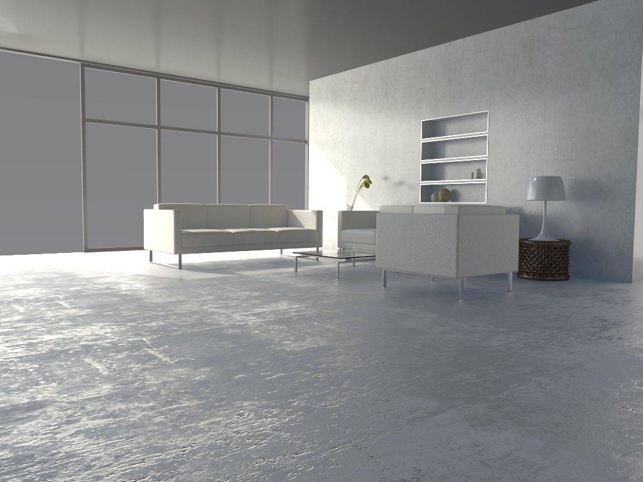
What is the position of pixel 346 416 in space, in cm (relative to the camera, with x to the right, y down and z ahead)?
(8, 54, 171)

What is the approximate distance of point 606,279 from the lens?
5006 millimetres

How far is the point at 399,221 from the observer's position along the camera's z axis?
4.21 meters

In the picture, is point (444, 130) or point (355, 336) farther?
point (444, 130)

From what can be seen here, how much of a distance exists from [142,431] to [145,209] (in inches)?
187

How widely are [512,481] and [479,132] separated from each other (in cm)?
542

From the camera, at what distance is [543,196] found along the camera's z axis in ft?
16.1

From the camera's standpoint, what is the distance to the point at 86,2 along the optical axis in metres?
5.14

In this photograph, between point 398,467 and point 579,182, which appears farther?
point 579,182

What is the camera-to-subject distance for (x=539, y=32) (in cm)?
543

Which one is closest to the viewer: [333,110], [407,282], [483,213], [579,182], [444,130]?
[483,213]

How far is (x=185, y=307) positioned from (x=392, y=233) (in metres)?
1.67

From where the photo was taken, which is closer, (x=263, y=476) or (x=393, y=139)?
(x=263, y=476)

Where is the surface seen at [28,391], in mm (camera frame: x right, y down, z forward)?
(-1006, 516, 1912)

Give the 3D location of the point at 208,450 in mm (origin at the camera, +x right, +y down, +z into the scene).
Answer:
(-297, 551, 1460)

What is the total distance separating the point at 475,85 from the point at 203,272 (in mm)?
3494

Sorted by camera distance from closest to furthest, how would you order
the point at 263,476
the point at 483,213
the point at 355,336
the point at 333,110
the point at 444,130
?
the point at 263,476 < the point at 355,336 < the point at 483,213 < the point at 444,130 < the point at 333,110

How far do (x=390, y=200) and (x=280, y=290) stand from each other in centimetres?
322

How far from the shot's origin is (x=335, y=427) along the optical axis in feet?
5.31

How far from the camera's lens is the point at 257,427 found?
1620 millimetres

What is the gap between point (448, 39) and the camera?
616 centimetres

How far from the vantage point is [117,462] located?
139cm

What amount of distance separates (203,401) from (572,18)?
16.5 ft
